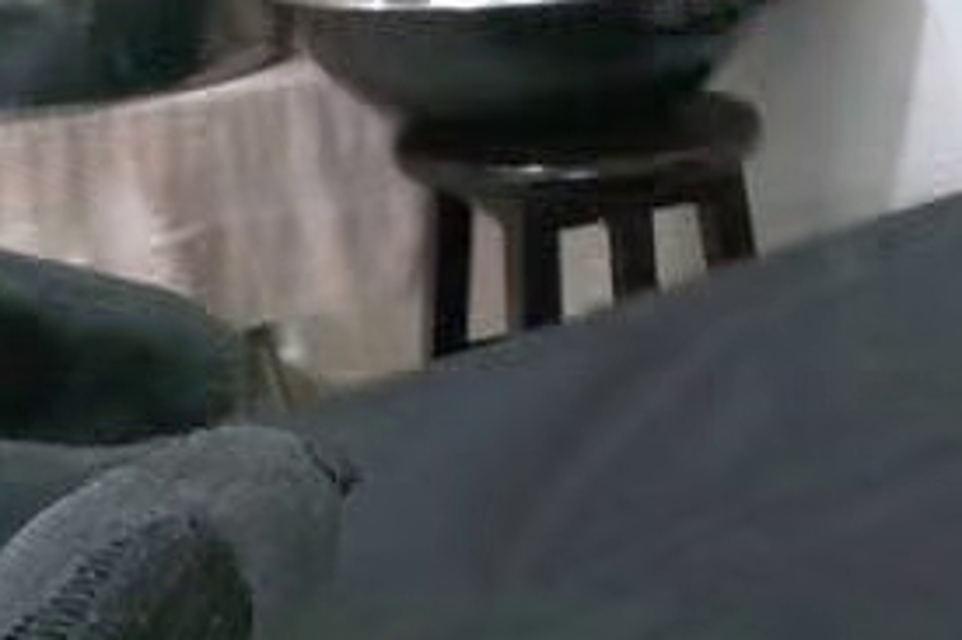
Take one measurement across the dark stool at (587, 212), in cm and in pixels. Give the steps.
Real span ≈ 23.6 cm
Edge pixels: (430, 240), (743, 185)
Apparent span = √((743 − 430)² + (240 − 185)²) = 318 px
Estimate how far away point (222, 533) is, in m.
0.08
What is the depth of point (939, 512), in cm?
41.7
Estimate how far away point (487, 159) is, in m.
0.92
